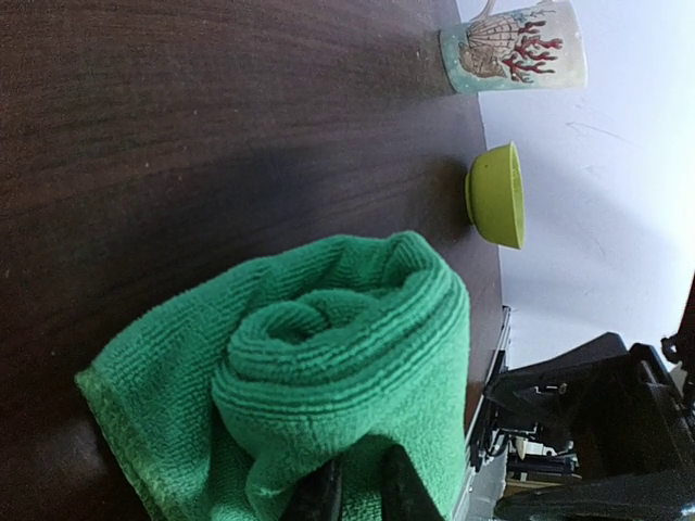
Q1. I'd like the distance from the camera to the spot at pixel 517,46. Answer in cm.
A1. 26.9

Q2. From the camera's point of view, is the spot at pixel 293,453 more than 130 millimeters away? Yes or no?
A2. No

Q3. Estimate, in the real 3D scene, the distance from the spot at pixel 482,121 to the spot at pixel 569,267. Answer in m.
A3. 0.289

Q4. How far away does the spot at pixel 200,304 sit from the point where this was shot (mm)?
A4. 83

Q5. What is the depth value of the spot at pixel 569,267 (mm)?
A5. 550

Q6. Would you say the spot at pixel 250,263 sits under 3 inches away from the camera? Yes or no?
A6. No

